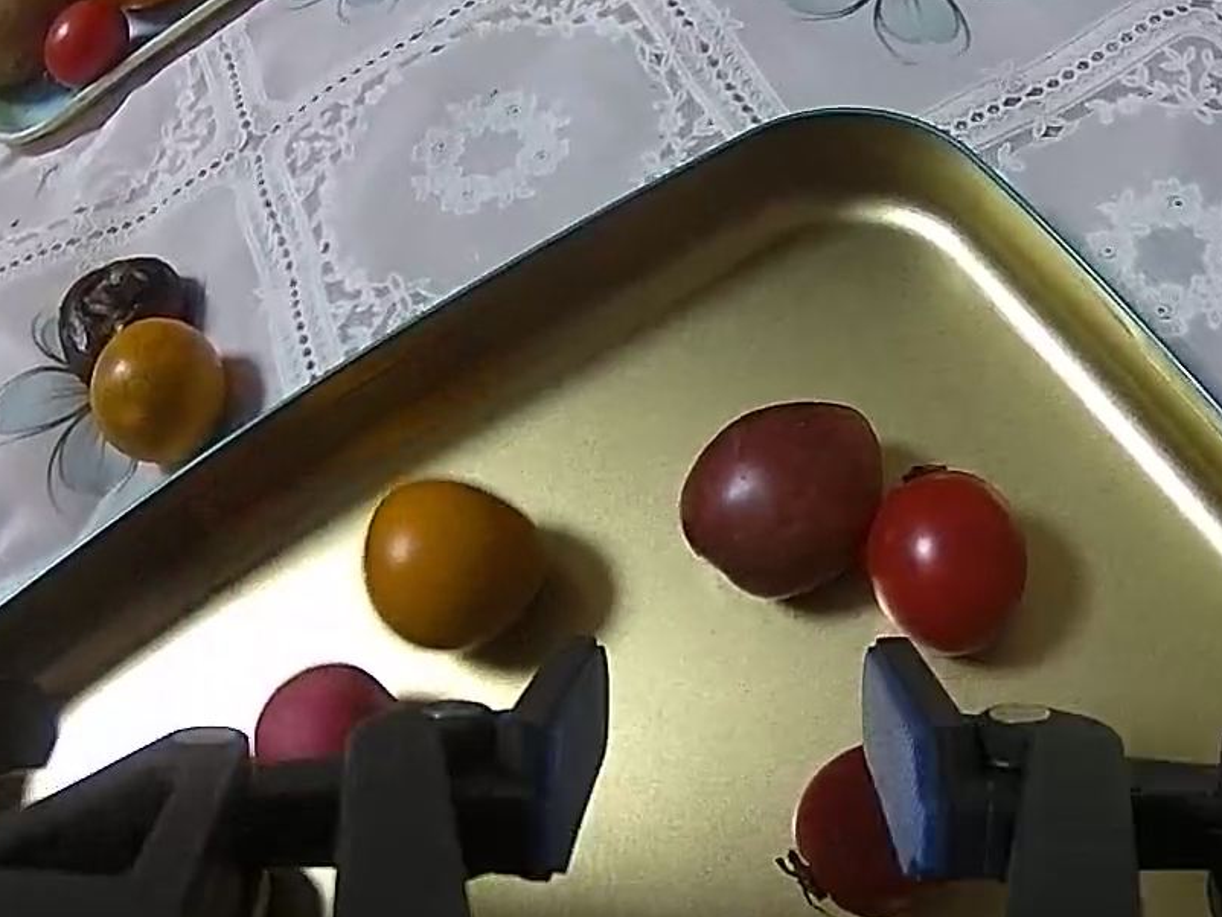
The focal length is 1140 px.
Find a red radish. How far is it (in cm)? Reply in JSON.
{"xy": [305, 722], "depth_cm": 21.0}
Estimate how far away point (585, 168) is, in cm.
30.1
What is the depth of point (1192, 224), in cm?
26.6
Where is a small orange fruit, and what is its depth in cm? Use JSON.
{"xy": [153, 386], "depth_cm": 26.3}
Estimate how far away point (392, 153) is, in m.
0.314
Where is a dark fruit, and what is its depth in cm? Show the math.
Pixel: (779, 495)
Edge pixels: (680, 500), (878, 500)
Span in pixels = 878 - 680 = 198 px
True span ≈ 4.0 cm
Distance = focal length × true span / span in pixels = 1140 × 4.0 / 198 = 23.0 cm
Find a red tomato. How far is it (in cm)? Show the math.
Pixel: (948, 565)
Edge pixels: (873, 522), (1022, 596)
Span in pixels = √((1022 - 873)² + (596 - 522)²) = 166 px
True span ≈ 3.2 cm
Distance = focal length × true span / span in pixels = 1140 × 3.2 / 166 = 22.0 cm
